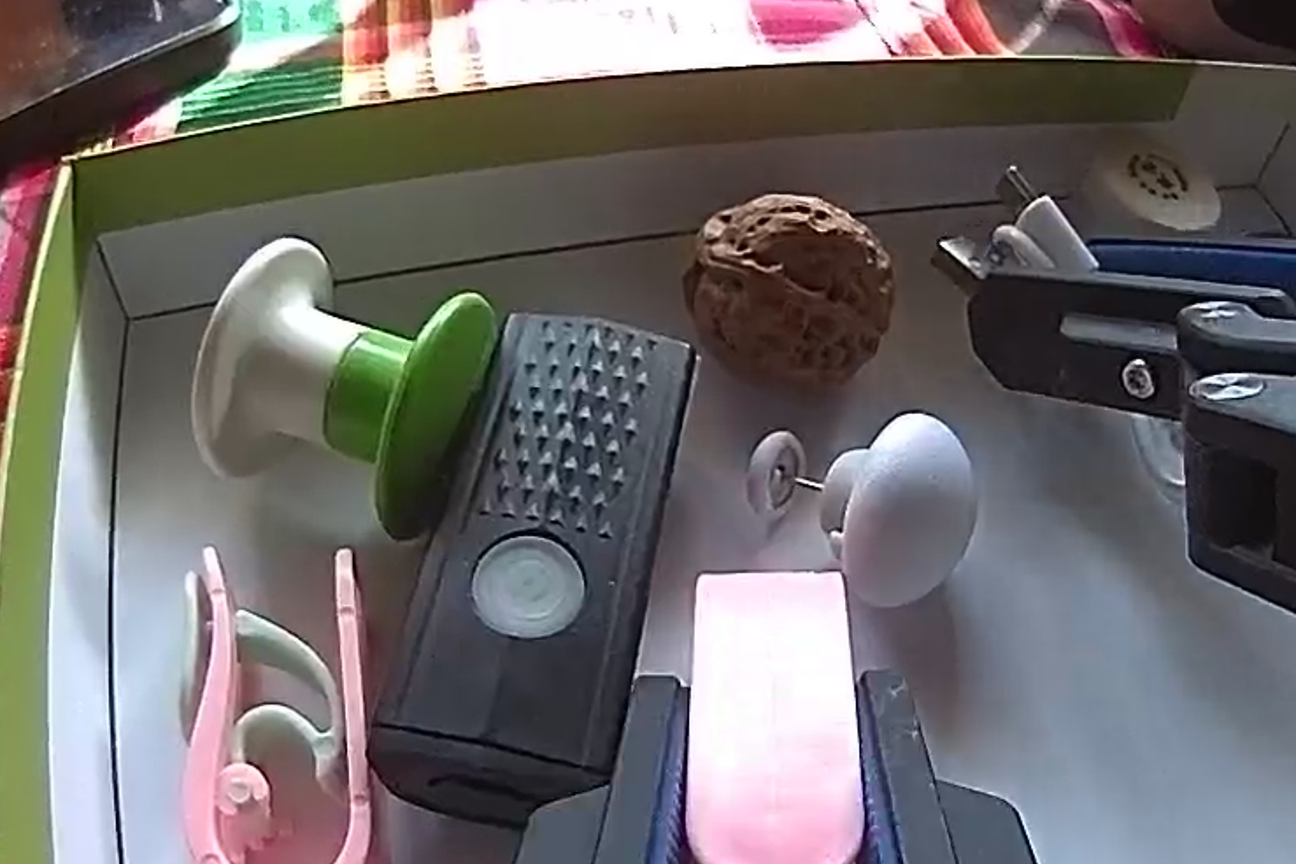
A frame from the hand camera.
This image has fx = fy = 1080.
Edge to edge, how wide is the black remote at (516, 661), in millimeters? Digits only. 26
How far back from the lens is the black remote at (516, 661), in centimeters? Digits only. 11.3
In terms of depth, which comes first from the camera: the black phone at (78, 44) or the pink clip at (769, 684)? pink clip
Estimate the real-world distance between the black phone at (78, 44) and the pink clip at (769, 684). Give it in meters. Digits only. 0.203
